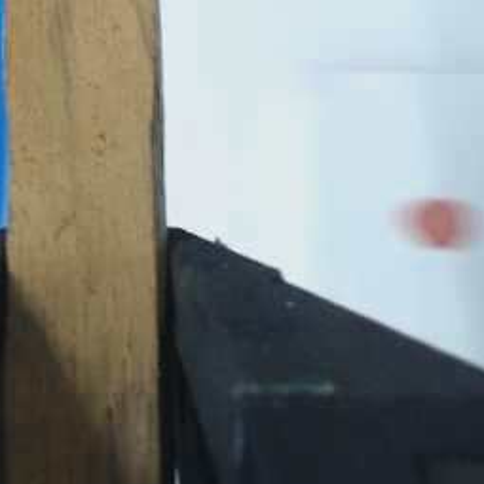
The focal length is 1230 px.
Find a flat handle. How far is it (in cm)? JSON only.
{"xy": [82, 202], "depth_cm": 13.6}
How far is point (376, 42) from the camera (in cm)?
36.6
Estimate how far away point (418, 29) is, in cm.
36.8
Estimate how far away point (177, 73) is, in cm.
36.4
